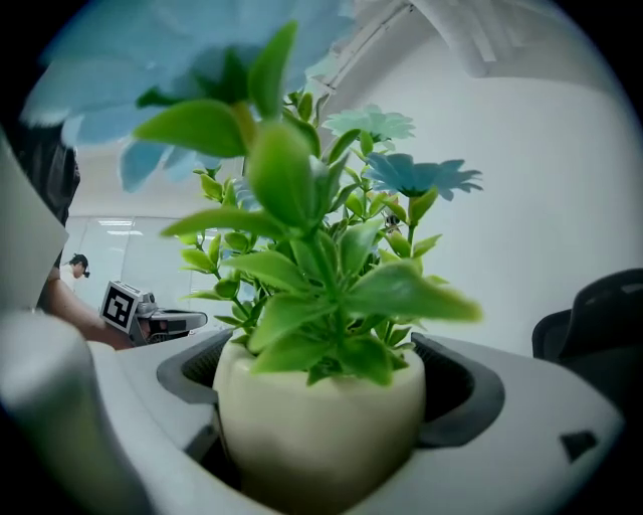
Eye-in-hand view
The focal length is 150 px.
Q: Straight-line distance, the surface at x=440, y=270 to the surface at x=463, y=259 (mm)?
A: 99mm
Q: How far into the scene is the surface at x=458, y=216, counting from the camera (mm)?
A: 450mm
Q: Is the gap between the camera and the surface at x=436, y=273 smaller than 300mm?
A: no
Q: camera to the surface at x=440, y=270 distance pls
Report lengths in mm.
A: 508mm
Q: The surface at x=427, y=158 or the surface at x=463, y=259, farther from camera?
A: the surface at x=427, y=158
